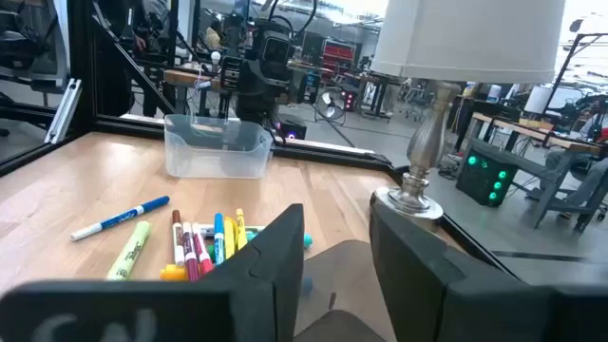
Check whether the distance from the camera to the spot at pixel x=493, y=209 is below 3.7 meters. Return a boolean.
True
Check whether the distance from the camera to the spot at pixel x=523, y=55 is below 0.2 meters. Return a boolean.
False
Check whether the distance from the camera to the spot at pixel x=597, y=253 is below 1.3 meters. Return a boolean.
False
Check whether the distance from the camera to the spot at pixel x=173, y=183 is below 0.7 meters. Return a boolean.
True
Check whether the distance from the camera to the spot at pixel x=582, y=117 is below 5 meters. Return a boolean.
True
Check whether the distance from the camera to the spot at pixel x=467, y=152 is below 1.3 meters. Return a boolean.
False
